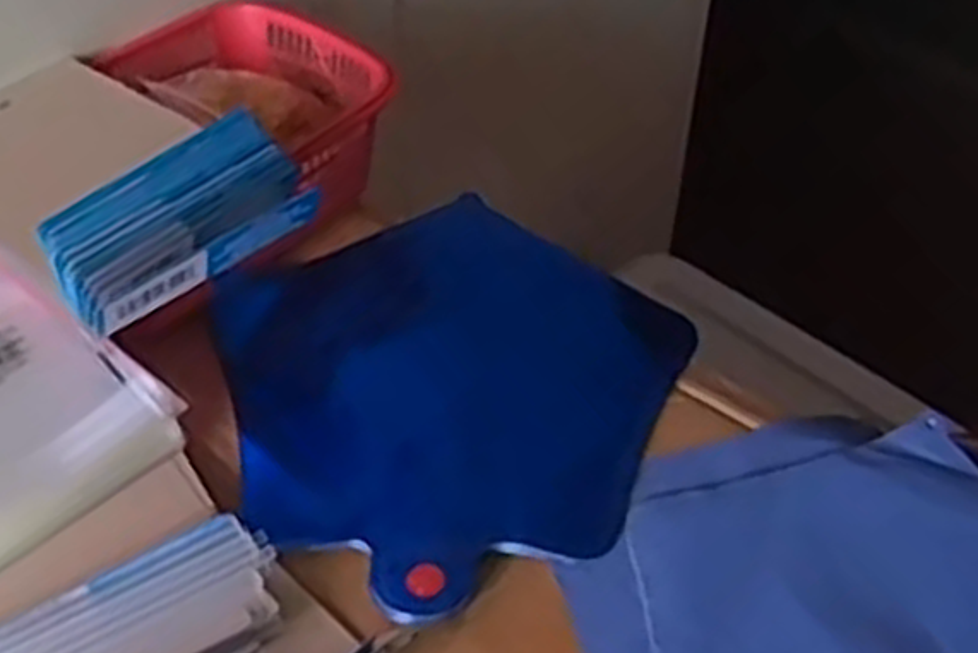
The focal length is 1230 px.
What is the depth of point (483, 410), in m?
0.587
